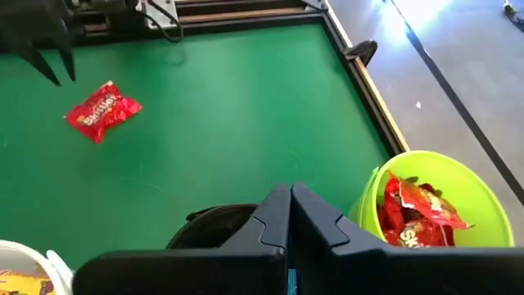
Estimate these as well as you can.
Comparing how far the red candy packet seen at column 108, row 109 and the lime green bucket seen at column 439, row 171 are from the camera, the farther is the red candy packet.
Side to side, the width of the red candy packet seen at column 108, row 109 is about 75 millimetres.
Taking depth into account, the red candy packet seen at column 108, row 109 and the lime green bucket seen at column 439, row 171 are 451 millimetres apart.
